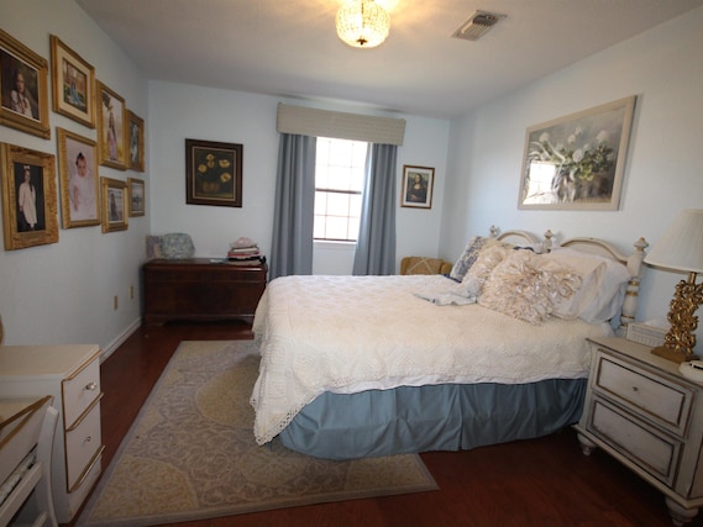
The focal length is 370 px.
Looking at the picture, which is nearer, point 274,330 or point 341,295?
point 274,330

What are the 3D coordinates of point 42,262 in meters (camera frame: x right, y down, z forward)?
(-1.74, -0.01, 2.10)

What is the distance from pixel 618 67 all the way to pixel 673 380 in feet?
6.79

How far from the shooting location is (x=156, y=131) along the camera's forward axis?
402 cm

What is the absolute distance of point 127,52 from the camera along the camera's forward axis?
3.20 metres

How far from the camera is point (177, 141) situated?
4.08 meters

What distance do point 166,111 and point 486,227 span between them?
12.0ft

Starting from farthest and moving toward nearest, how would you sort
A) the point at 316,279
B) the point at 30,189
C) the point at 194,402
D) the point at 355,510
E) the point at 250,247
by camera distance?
1. the point at 250,247
2. the point at 316,279
3. the point at 194,402
4. the point at 30,189
5. the point at 355,510

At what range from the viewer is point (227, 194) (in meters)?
4.26

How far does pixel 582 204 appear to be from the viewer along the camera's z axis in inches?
106

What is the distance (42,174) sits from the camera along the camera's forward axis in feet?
6.73

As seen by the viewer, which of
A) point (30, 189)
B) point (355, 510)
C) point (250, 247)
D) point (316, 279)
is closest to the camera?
point (355, 510)

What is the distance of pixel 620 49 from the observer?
244cm

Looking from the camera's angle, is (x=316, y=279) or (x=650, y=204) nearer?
(x=650, y=204)

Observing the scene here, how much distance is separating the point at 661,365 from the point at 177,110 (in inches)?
181

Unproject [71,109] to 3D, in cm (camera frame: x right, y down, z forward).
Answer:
(-175, -96, 231)

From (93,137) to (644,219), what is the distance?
12.3 feet

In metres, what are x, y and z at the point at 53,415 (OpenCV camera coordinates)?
(-1.00, 0.51, 1.25)

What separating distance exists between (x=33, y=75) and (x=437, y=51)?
99.8 inches

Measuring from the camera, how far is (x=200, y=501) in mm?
1601

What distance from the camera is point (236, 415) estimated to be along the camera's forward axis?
2247mm

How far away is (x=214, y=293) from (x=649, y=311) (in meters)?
3.60

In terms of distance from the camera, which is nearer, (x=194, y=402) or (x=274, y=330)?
(x=274, y=330)
